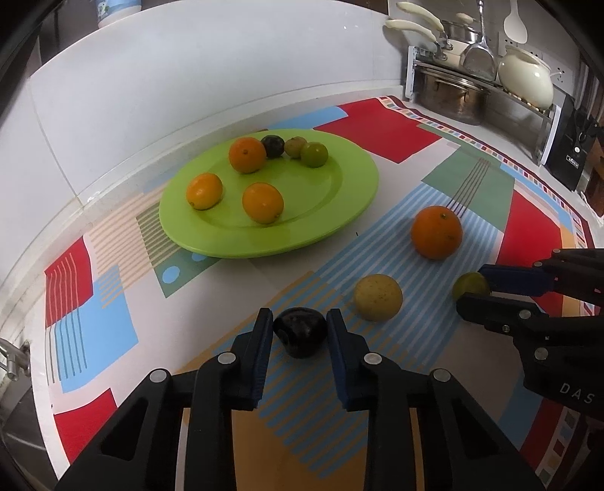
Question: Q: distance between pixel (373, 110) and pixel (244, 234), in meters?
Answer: ~0.382 m

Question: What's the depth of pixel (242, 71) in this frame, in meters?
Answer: ~0.236 m

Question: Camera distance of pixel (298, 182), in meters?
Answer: ~0.221 m

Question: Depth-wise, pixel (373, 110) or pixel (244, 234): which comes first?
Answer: pixel (244, 234)

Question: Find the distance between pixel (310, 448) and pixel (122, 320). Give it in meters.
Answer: ~0.164 m

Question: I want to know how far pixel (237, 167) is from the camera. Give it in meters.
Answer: ~0.226 m

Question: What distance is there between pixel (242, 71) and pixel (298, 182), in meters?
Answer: ~0.197 m

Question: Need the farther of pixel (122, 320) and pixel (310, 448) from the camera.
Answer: pixel (122, 320)

